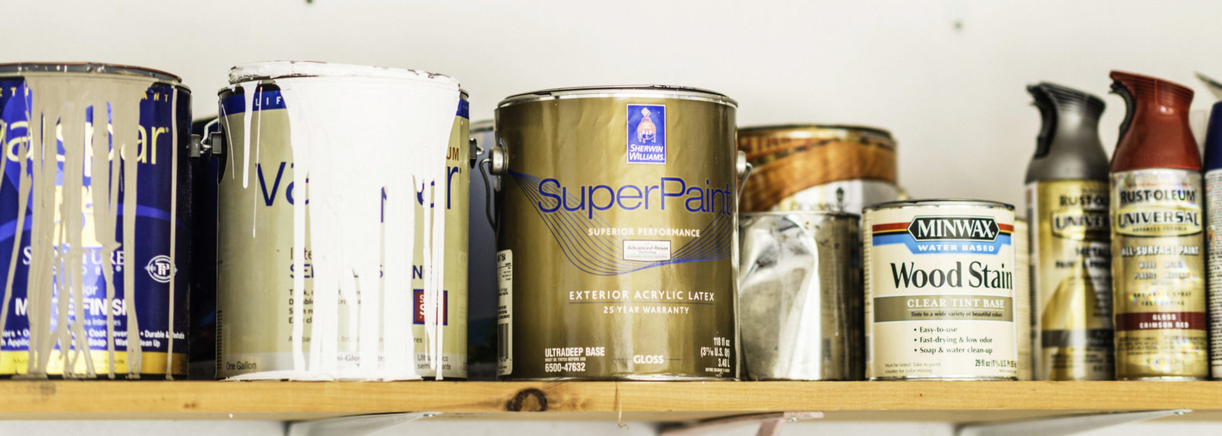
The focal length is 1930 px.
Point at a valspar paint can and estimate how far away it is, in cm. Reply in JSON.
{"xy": [343, 223], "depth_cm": 120.9}
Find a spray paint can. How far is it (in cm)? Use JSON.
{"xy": [1156, 235], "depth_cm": 136.3}
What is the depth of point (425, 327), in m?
1.224
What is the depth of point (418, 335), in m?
1.220
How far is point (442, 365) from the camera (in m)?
1.227
